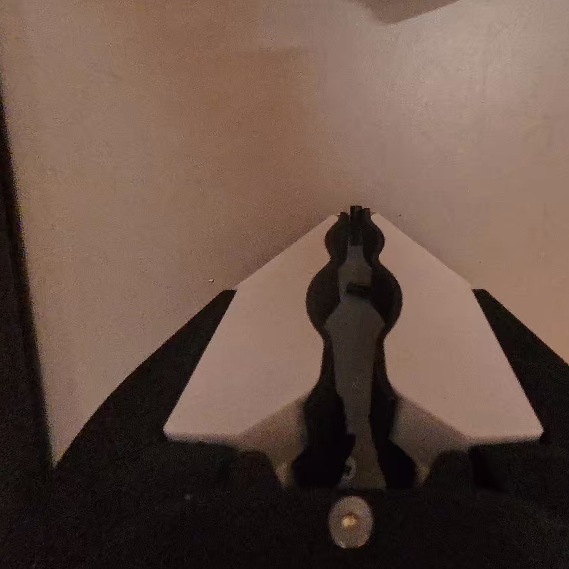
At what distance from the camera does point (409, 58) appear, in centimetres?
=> 14.3 cm
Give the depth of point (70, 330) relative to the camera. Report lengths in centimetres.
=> 19.5 cm
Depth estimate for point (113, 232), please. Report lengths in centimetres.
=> 18.6 cm
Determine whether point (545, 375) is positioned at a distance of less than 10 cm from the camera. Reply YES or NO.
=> YES
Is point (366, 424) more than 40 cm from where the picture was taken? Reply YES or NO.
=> NO
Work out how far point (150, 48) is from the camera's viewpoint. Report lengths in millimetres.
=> 176 mm
